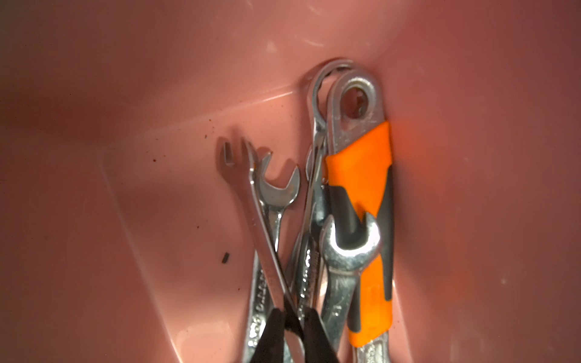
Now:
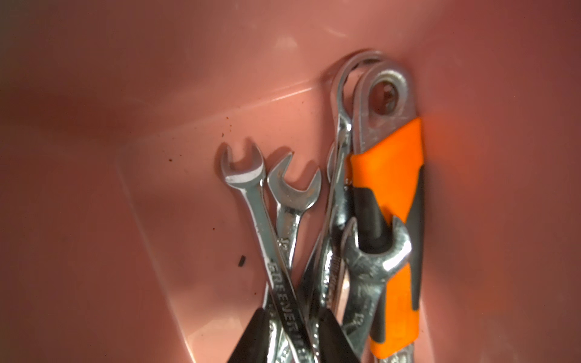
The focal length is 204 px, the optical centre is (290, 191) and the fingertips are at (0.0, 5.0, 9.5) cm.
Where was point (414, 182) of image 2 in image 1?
[383, 181]
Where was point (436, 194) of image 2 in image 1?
[405, 192]
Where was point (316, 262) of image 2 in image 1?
[297, 257]
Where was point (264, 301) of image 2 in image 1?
[251, 296]
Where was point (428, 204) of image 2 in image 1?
[397, 201]
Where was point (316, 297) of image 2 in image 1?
[296, 291]
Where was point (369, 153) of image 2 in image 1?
[342, 154]
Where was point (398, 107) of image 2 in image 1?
[368, 111]
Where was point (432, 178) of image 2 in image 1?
[400, 177]
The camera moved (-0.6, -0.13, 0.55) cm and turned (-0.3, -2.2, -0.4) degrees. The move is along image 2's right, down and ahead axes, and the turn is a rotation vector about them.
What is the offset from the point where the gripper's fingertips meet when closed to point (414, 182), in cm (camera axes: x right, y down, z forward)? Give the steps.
In image 1: (383, 181)
Lens distortion: small
Corrected for the turn = (383, 181) rotated by (0.3, 2.2, 0.4) degrees = (393, 180)
Shift in x = 393 − 414 = -21 px
Pixels from centre = 393 − 290 = 103 px
Depth = (focal length × move right − pixels from centre × move ahead) / shift = (204 × (-0.6) − 103 × 0.55) / (-21) = (-122.4 − 56.65) / (-21) = -179.05 / (-21) = 8.5 cm
Right of the camera = (x − centre x) × depth / focal length = (414 − 290) × 8.5 / 204 = 5.2 cm
Down from the camera = (y − centre y) × depth / focal length = (182 − 191) × 8.5 / 204 = -0.4 cm
From the fingertips = (right, down, depth) − fingertips = (5.2, -0.4, 8.5) − (0.0, 5.0, 9.5) = (5.2, -5.4, -1.0) cm
Is that point where the fingertips would close? no
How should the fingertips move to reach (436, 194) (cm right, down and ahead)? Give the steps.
In image 1: (405, 192)
Lens distortion: small
Corrected for the turn = (405, 192) rotated by (0.3, 2.2, 0.4) degrees = (416, 192)
Shift in x = 416 − 436 = -20 px
Pixels from centre = 416 − 290 = 126 px
Depth = (focal length × move right − pixels from centre × move ahead) / shift = (204 × (-0.6) − 126 × 0.55) / (-20) = (-122.4 − 69.3) / (-20) = -191.7 / (-20) = 9.6 cm
Right of the camera = (x − centre x) × depth / focal length = (436 − 290) × 9.6 / 204 = 6.9 cm
Down from the camera = (y − centre y) × depth / focal length = (194 − 191) × 9.6 / 204 = 0.1 cm
From the fingertips = (right, down, depth) − fingertips = (6.9, 0.1, 9.6) − (0.0, 5.0, 9.5) = (6.9, -4.9, 0.1) cm
Is that point where the fingertips would close? no
